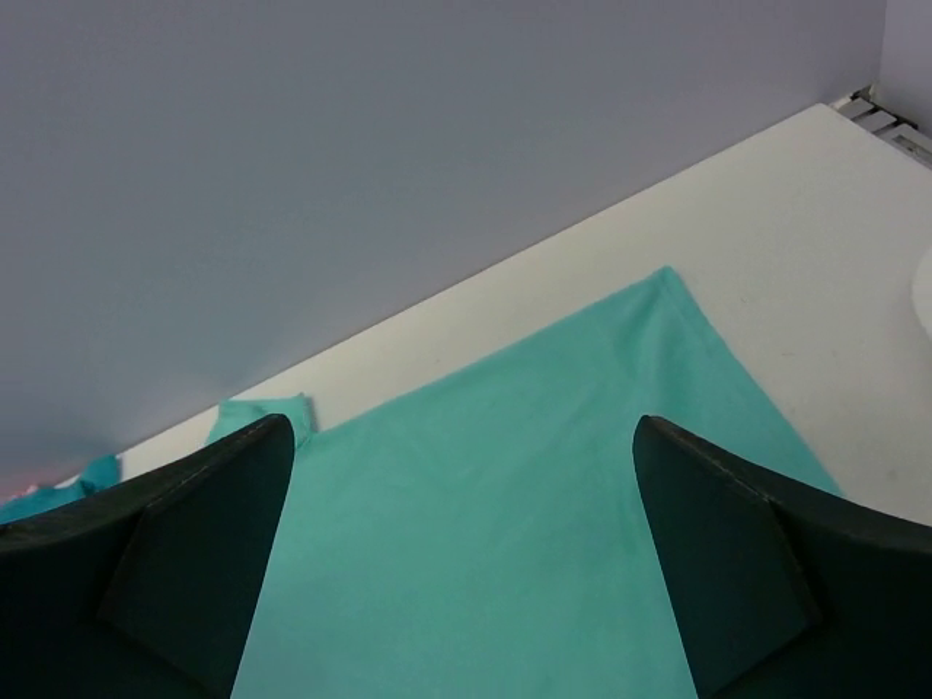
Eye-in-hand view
How far to go forward till I'm level with the mint cloth seen at <463, 552>, in millimeters? Number only.
=> 75
Quick one: lateral offset from the jaws to the mint cloth seen at <463, 552>, in millimeters?
=> 4 to the right
